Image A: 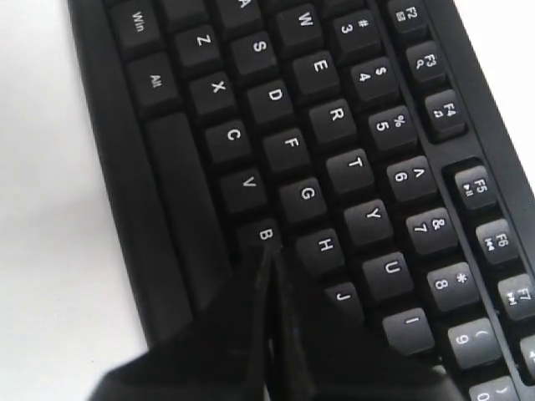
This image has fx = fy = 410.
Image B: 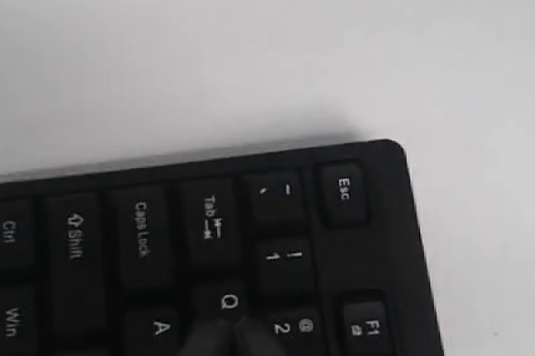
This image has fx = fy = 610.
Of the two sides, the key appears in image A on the right.
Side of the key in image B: left.
